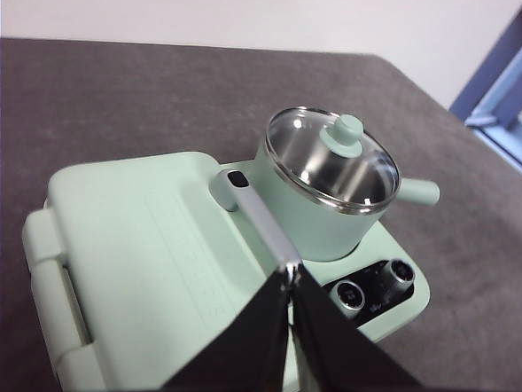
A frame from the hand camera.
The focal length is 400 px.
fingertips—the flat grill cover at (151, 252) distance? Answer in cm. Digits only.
24.0
